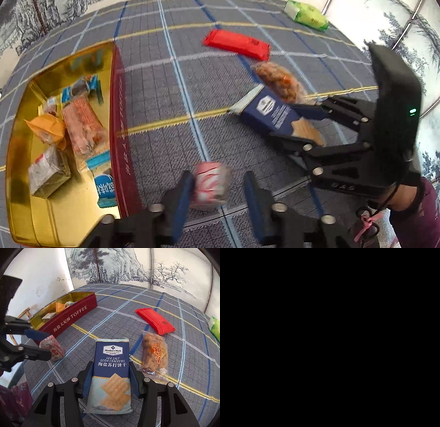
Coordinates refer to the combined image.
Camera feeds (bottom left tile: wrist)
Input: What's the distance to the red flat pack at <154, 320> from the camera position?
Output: 180 millimetres.
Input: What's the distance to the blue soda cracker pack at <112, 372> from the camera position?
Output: 105 millimetres.
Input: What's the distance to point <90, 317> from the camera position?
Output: 233 millimetres.
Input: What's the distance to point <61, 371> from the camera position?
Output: 130 millimetres.
